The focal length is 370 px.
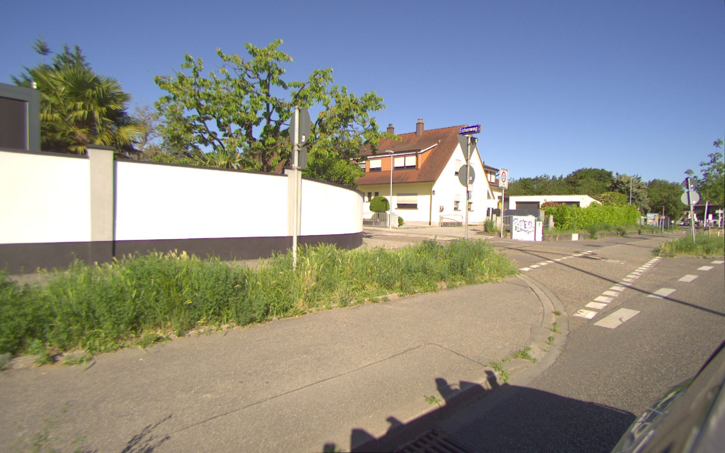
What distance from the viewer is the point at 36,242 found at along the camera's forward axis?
246 inches

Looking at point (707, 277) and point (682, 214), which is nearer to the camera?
point (707, 277)

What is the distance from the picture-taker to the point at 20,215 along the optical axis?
6137 millimetres

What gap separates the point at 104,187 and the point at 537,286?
8.44 m

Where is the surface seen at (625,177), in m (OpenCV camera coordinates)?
(53.26, -8.50, 74.44)

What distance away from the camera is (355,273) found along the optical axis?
21.0 ft

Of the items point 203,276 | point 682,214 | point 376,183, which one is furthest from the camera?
point 682,214

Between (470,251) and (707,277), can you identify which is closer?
(470,251)

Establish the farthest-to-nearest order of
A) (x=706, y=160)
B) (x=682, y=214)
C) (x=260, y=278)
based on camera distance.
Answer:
(x=682, y=214) > (x=706, y=160) > (x=260, y=278)

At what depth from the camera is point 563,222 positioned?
21408 mm

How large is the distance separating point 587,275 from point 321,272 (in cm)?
680

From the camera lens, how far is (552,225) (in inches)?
815

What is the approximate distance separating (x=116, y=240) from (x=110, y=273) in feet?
8.71

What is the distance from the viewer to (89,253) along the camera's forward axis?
21.9 ft

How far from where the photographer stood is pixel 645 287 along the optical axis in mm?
7908

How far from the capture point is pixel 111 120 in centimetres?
1098

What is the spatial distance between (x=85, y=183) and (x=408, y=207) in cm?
2347

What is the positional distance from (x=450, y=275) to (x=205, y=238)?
517 centimetres

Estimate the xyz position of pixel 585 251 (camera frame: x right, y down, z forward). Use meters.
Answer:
(8.59, 1.06, 14.13)

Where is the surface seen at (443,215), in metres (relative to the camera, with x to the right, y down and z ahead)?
(6.15, -0.47, 26.72)

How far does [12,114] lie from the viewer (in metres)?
6.97

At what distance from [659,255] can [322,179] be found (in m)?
13.1
